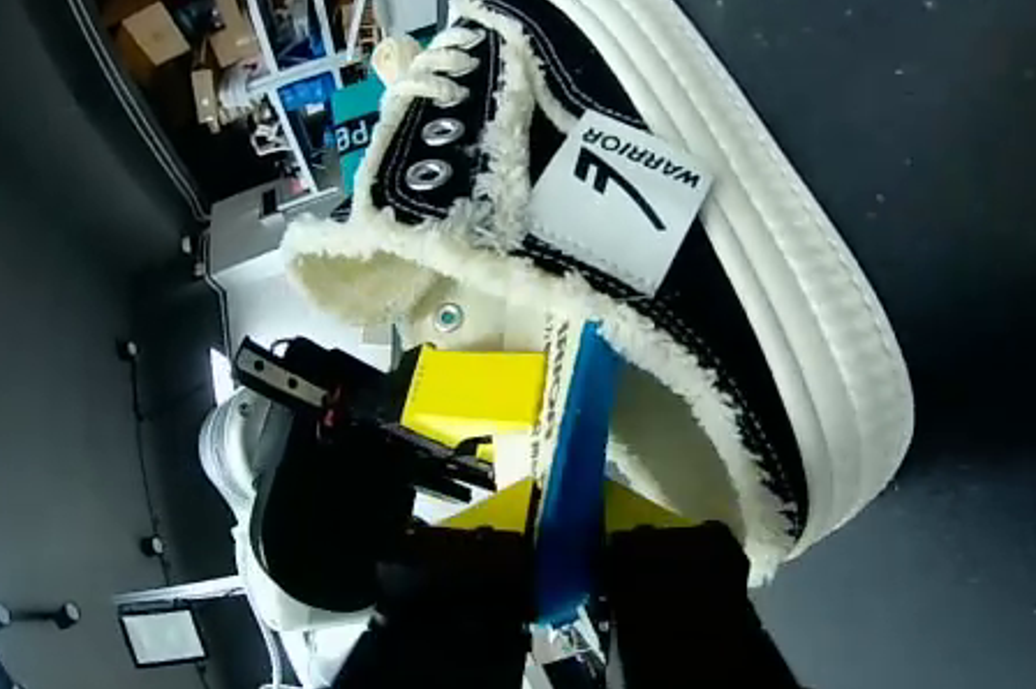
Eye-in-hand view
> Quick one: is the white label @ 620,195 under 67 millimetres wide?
Yes
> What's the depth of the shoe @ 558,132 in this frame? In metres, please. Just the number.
0.119
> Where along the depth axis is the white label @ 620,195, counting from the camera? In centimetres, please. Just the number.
10.2
